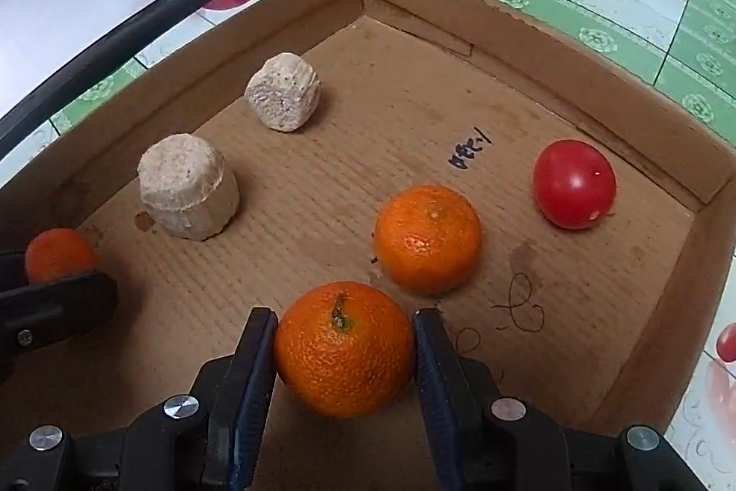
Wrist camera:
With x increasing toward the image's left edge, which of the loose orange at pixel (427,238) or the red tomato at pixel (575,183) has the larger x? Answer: the loose orange
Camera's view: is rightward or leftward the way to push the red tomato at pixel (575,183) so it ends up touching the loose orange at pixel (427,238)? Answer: leftward
